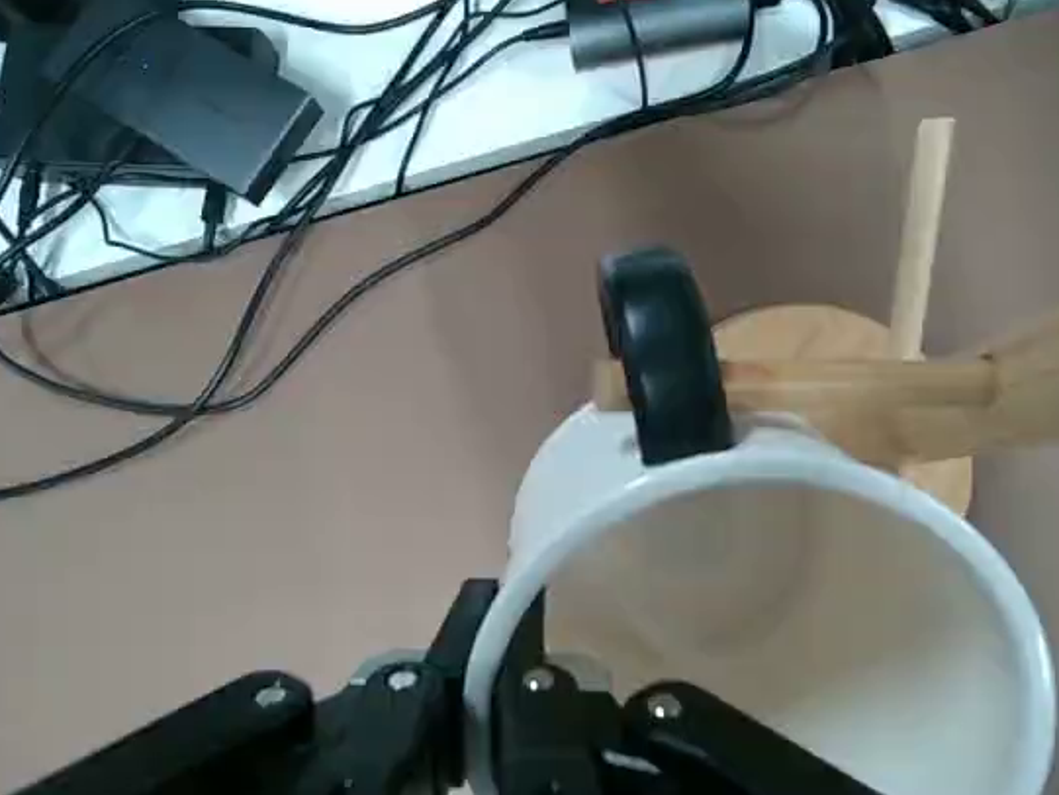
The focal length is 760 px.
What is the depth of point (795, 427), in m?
0.146
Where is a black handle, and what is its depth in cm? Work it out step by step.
Location: (658, 326)
Edges: (641, 252), (686, 457)
Size in the image = √((686 - 641)² + (457 - 252)²) = 210 px
Real size ≈ 3.6 cm
Depth = focal length · real size / size in the image = 760 · 3.6 / 210 = 13.0 cm
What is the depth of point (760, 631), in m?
0.200
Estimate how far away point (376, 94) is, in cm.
41.8
